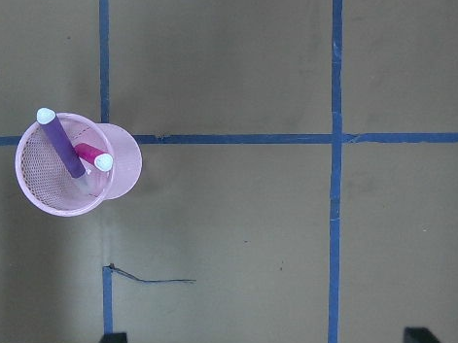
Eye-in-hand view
Alignment to the purple pen near column 49, row 121, two components please: lateral and vertical. No need to be exact. Write numbers in words.
Answer: left: six inches, then up: three inches
How far is the purple pen near column 49, row 121 from me, looking through this camera? No need to be exact. Write numbers in words.
Answer: thirteen inches
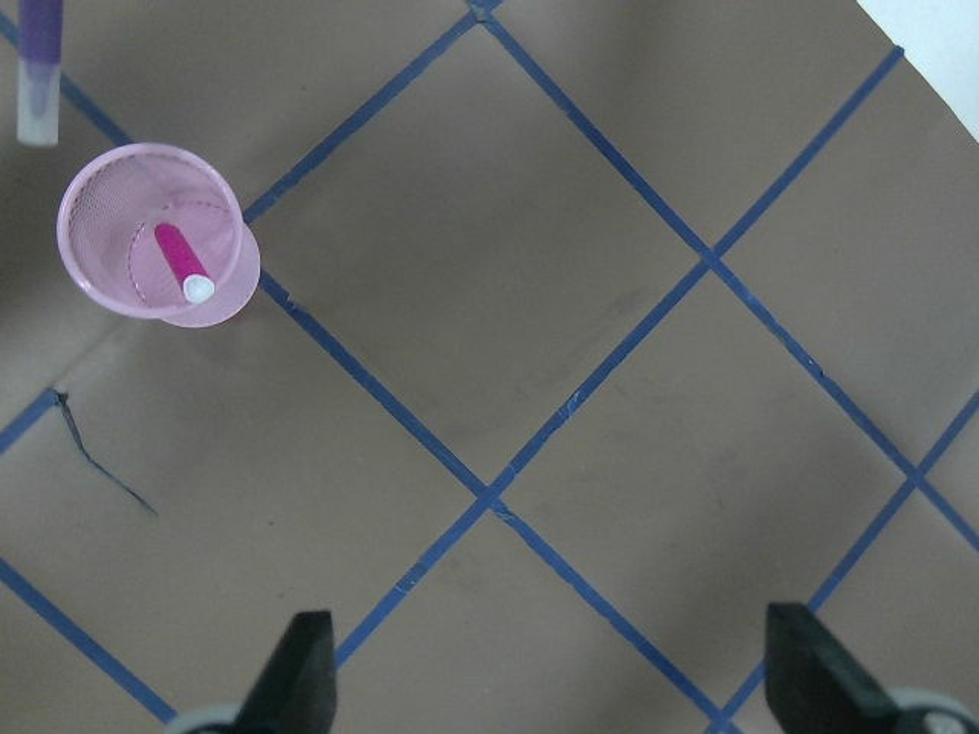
Alignment to the purple pen, two components please: lateral and vertical. No need to be exact. Write numbers in words.
Answer: left: nine inches, then up: seven inches
How far is the purple pen from me, looking through this camera? No need to be exact. Write numbers in words.
Answer: thirteen inches
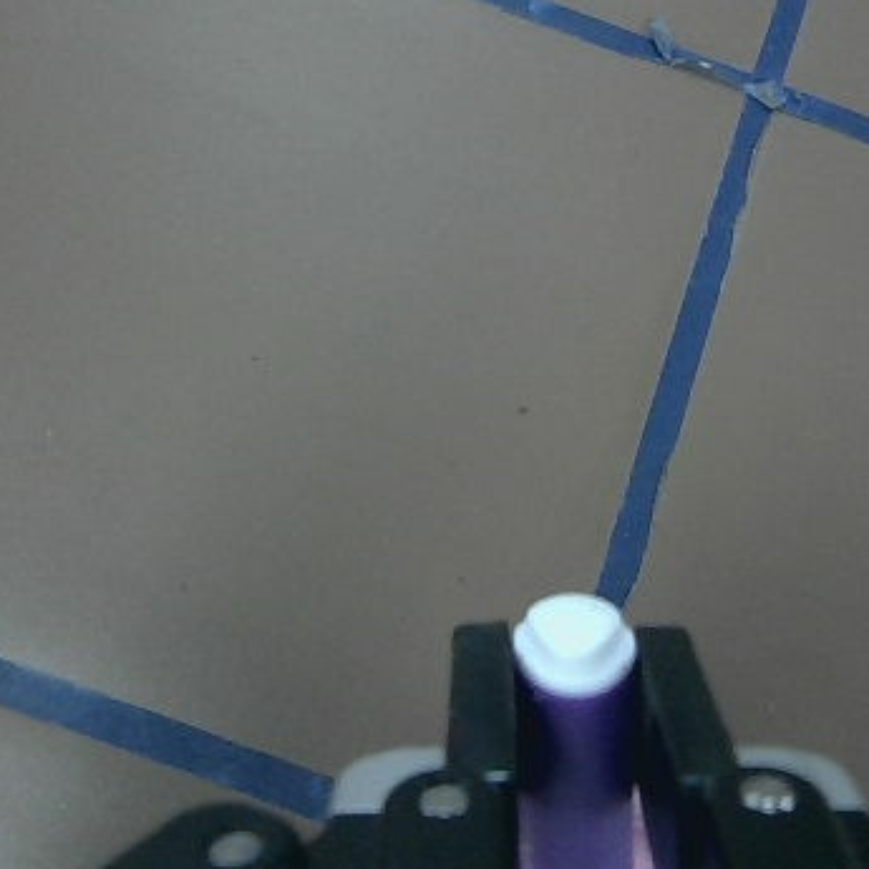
How far is the purple pen from me, looking through this camera? No need to be exact. Write numbers in words.
Answer: six inches
